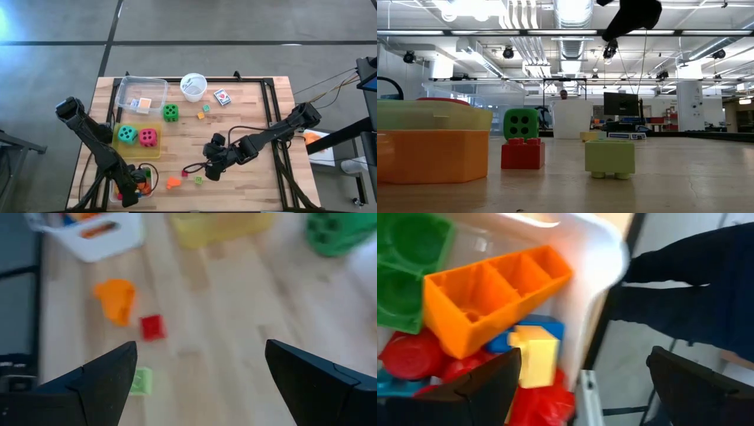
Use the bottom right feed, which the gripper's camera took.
Query: Are the gripper fingertips closer than 4 centimetres to the orange block located at (495, 296)?
Result: No
Query: Which way is the yellow block located at (536, 355) from the gripper, left or right?
Result: My answer: left.
Query: Robot: what's my move to the green block located at (403, 266) in my own frame, on all axes?
Result: It's 9.3 centimetres to the left, 4.9 centimetres up and 0.3 centimetres forward.
Query: Report the distance the yellow block located at (536, 355) lies ahead of the fingertips along the gripper's heading.
Result: Approx. 0.5 centimetres.
